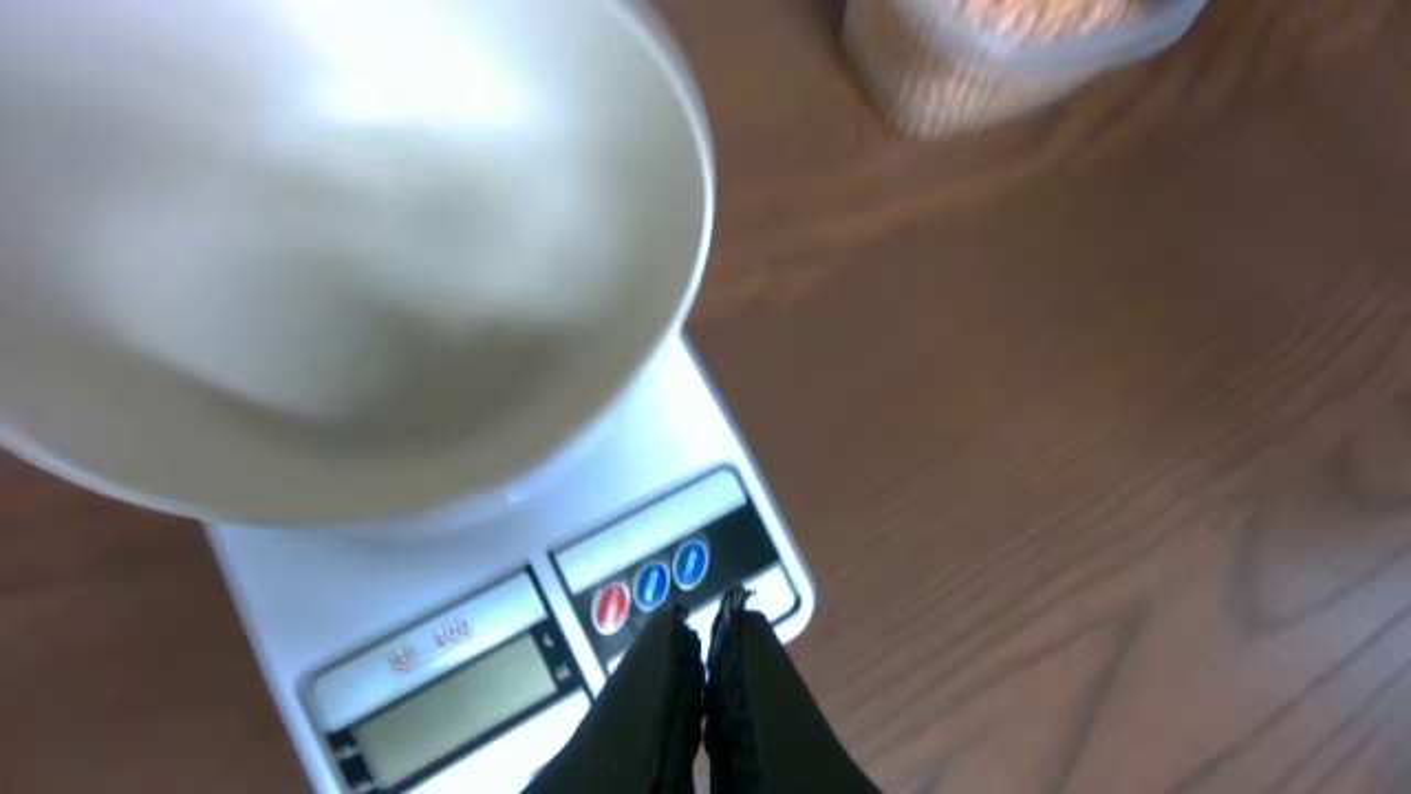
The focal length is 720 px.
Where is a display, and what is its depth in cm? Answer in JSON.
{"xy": [453, 713], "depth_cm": 20.0}
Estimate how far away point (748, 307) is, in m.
0.29
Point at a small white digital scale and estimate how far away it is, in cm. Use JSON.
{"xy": [437, 640], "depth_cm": 20.3}
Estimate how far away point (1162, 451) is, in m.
0.32
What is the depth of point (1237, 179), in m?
0.39
